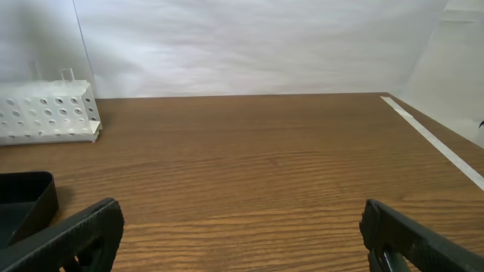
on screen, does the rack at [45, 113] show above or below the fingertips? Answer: The rack at [45, 113] appears above the fingertips in the image.
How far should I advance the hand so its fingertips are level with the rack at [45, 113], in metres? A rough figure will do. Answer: 0.26 metres from the fingertips.
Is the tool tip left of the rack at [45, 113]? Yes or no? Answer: no
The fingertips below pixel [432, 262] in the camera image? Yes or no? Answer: No.
